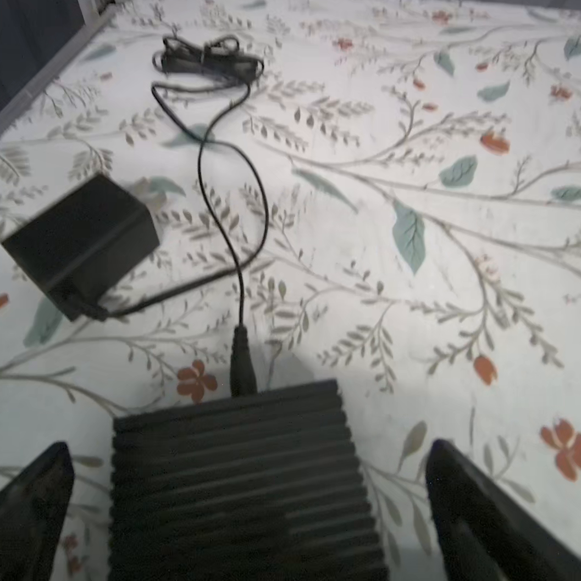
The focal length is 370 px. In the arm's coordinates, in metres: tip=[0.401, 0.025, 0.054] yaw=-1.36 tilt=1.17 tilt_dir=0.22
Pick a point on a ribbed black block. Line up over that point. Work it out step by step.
Ribbed black block: pixel (235, 492)
Spot straight below the gripper: (245, 470)
Error right in the picture: about -0.002 m
Error up in the picture: about -0.005 m
Picture right, in the arm's axes = (cos(yaw), sin(yaw)) = (cos(-1.36), sin(-1.36)) = (0.209, -0.978)
Picture up, in the arm's axes = (-sin(yaw), cos(yaw)) = (0.978, 0.209)
Move = error right * picture right + error up * picture up = -0.002 * (0.209, -0.978) + (-0.005) * (0.978, 0.209) = (-0.005, 0.001) m
Goal = tip + move = (0.401, 0.025) + (-0.005, 0.001) = (0.396, 0.026) m
Length of the move = sqrt((-0.005)^2 + 0.001^2) = 0.005 m
Lined up already (within 0.02 m)? 0.005 < 0.02, so yes
